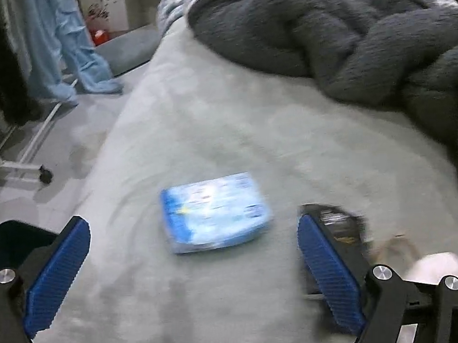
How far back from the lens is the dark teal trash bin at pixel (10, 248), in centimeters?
41.1
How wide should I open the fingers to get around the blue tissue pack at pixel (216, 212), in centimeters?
7.7
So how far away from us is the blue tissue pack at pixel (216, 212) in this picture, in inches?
8.1
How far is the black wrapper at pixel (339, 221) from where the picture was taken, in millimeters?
187
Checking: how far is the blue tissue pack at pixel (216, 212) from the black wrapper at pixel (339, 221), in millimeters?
96
